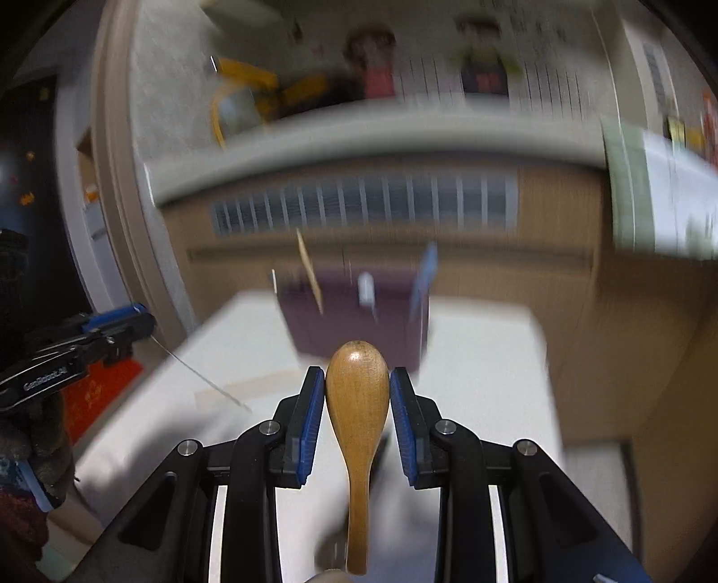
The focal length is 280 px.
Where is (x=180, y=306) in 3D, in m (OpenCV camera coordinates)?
(-0.502, 0.005, 0.667)

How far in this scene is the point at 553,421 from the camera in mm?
235

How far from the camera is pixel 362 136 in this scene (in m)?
0.343

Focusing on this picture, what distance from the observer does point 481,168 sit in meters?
0.334

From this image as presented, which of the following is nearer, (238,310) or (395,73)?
(238,310)

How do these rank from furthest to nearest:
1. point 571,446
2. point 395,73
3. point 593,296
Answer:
point 395,73 → point 571,446 → point 593,296

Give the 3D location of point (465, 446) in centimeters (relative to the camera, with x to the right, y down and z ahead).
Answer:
(3.0, 4.0, 6.6)

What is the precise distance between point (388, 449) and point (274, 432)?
21.7 centimetres

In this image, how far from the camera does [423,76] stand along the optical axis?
0.671 m

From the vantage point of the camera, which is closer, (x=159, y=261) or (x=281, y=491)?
(x=281, y=491)

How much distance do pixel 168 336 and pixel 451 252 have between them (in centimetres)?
71.9

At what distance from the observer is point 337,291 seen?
38.5cm

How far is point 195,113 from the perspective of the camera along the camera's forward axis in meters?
0.577

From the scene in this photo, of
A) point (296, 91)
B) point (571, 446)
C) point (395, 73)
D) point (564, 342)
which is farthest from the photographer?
point (395, 73)

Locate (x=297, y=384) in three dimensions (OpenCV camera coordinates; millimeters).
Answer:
(-81, 106, 353)

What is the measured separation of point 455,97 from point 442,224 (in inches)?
25.84

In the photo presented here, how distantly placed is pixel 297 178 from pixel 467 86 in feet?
2.334

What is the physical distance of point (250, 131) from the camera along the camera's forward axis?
0.777 meters

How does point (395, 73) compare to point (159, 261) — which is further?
point (395, 73)

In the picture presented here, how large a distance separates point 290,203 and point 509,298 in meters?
0.413

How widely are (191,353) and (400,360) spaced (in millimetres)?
371

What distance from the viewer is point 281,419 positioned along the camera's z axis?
8.4cm

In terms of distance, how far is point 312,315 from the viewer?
12.85 inches
